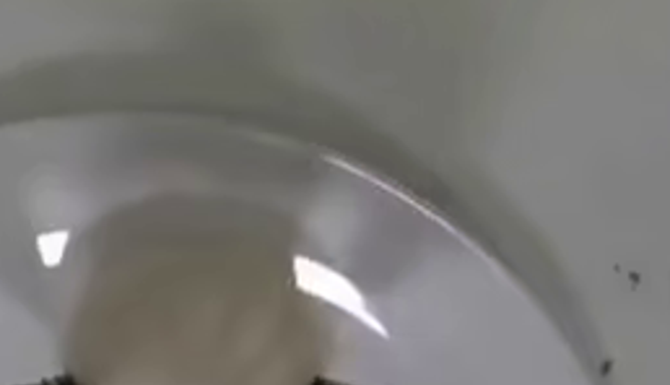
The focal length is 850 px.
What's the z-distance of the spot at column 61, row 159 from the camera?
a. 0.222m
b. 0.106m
a.
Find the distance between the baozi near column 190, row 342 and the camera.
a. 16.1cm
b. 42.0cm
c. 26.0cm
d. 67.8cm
c.
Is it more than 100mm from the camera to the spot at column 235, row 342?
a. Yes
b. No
a.
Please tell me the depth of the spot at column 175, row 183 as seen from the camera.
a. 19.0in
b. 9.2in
b.
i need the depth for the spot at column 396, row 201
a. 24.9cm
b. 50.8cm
a.
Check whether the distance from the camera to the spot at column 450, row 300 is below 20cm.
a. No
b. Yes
a.
